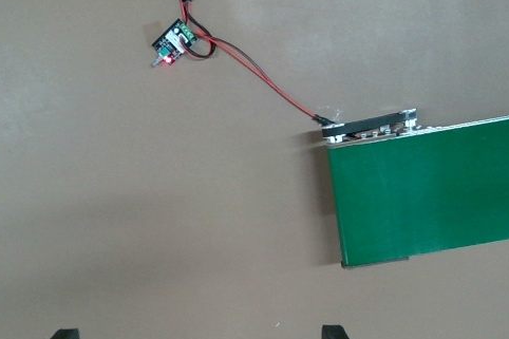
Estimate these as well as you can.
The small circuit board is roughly 3 centimetres across.
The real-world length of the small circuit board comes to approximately 6 centimetres.
